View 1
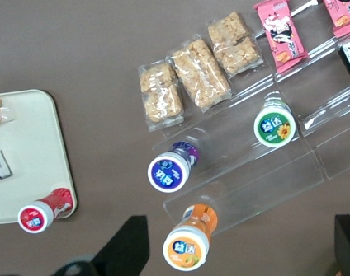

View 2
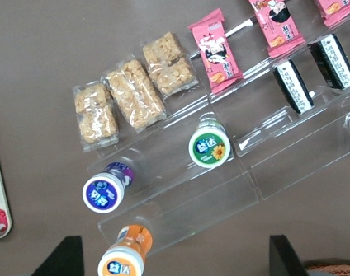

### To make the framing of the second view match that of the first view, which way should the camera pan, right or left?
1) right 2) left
2) left

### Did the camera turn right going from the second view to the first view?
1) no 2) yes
1) no

